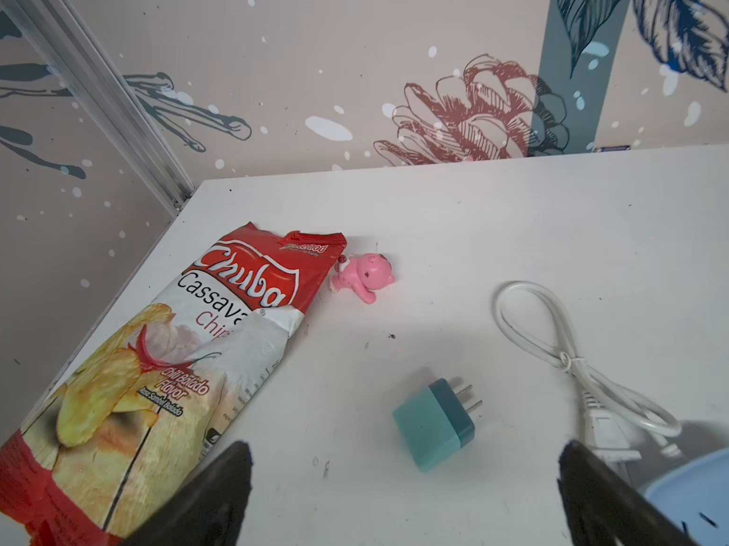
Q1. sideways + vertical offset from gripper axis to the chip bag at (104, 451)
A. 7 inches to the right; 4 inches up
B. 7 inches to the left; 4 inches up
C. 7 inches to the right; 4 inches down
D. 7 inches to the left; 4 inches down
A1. D

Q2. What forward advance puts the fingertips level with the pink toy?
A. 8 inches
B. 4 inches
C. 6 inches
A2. A

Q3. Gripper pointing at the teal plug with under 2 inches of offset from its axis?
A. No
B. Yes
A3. A

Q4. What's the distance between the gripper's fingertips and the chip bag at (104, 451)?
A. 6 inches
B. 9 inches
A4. B

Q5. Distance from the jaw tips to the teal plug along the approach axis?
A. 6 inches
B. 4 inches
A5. B

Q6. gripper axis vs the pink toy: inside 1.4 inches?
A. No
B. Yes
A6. A

